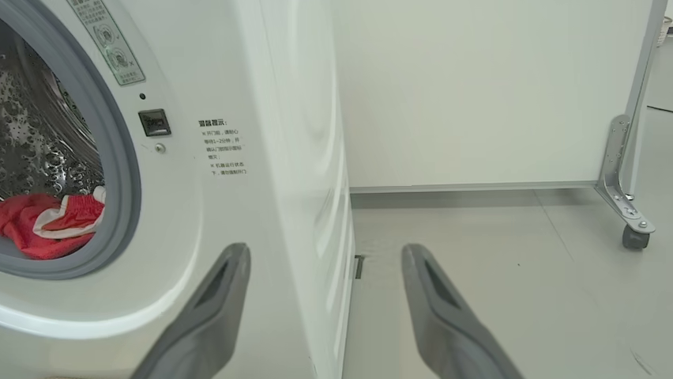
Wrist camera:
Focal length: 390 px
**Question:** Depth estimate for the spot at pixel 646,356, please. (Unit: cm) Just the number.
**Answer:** 61.0

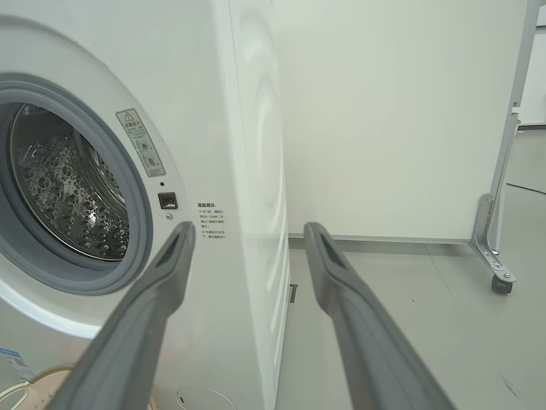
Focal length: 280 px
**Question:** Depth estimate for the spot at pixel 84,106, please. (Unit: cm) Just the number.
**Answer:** 30.4

